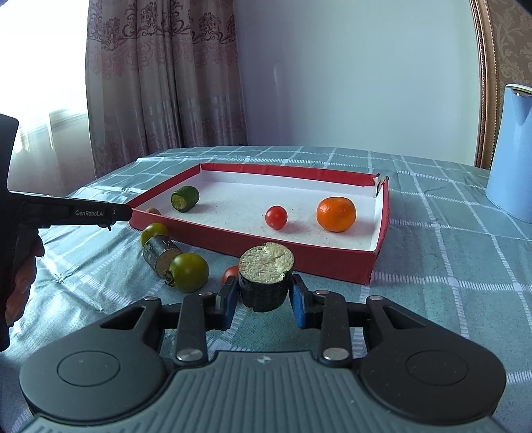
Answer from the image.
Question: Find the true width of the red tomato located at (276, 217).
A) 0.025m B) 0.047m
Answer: A

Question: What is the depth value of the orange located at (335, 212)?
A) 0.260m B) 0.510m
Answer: A

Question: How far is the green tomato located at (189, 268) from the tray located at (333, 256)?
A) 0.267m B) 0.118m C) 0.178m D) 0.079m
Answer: B

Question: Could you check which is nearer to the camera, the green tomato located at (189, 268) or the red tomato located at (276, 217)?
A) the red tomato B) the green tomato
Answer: B

